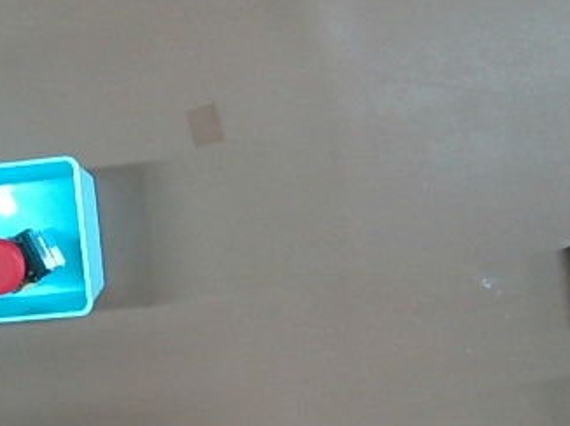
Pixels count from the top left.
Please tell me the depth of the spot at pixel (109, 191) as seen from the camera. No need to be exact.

52 centimeters

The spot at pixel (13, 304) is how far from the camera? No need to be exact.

48 centimeters

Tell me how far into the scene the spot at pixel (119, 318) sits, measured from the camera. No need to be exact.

52 centimeters

